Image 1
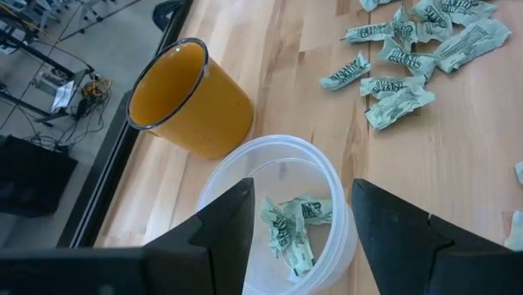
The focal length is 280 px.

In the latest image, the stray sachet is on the right.
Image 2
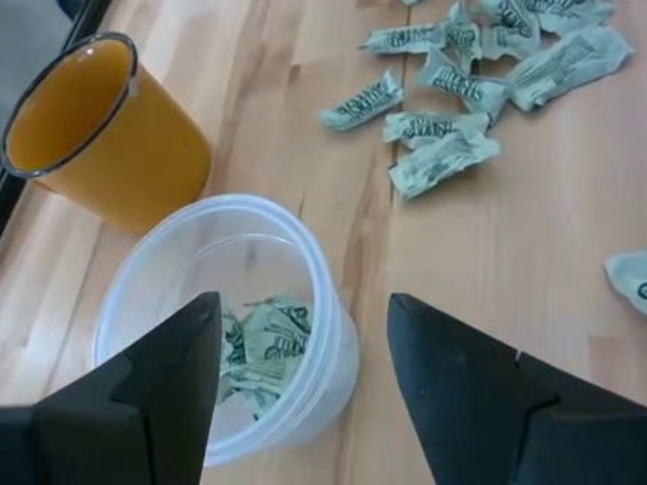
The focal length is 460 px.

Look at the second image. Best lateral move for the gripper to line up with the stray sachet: right.
